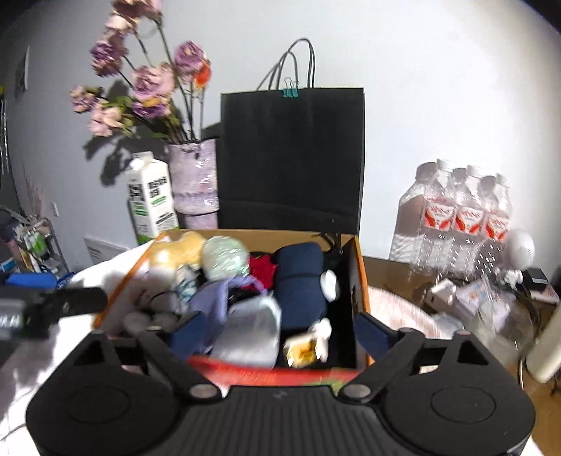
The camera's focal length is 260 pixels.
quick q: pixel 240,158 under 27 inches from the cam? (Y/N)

Y

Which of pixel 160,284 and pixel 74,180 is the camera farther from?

Pixel 74,180 sits farther back.

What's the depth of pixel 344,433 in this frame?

1.7 inches or so.

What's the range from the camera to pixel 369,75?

It's roughly 14.2 inches from the lens.

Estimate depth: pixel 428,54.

It's about 11.6 inches away.

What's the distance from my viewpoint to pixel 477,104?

Depth: 11.9 inches.

